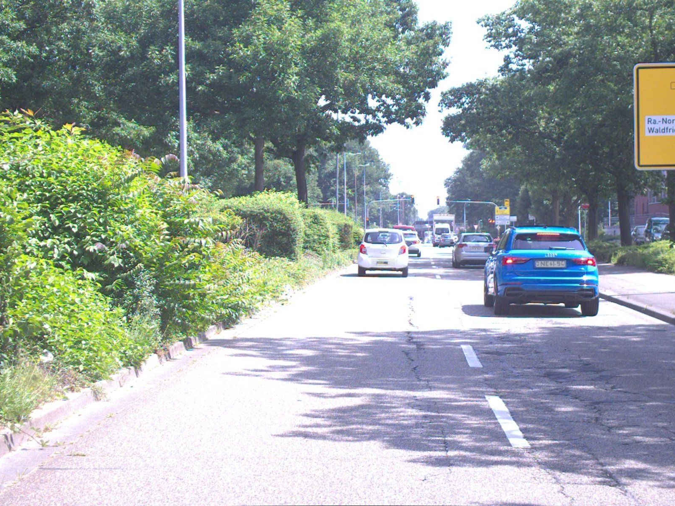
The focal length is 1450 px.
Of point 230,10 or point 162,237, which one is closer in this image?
point 162,237

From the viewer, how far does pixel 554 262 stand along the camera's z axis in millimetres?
24038

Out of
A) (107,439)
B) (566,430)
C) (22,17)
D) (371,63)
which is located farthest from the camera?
(371,63)

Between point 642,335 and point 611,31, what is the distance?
2547cm

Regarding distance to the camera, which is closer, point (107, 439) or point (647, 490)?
point (647, 490)

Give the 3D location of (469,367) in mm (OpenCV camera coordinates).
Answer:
(1471, 1273, 16091)

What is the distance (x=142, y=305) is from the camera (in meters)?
15.7

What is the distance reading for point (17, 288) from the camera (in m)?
11.0

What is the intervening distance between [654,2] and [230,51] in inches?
530

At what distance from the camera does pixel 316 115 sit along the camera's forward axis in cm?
5418

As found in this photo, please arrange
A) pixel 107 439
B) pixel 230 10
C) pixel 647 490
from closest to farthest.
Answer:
pixel 647 490 → pixel 107 439 → pixel 230 10

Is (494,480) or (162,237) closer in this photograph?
(494,480)

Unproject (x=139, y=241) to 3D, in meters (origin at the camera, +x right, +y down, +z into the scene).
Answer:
(-2.17, -0.13, 15.88)

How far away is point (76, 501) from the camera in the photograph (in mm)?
8092

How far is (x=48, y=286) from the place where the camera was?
13384 mm

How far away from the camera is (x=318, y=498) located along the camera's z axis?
8252 millimetres

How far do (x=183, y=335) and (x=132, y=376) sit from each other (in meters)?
2.81

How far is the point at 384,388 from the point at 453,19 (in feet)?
167

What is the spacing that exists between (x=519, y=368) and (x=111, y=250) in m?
4.67

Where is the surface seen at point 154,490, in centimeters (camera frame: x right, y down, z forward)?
(-107, 138, 849)

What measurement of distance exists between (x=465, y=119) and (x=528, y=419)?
50237 mm

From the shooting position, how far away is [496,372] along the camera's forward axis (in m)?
15.7

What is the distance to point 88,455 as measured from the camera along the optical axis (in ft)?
32.0
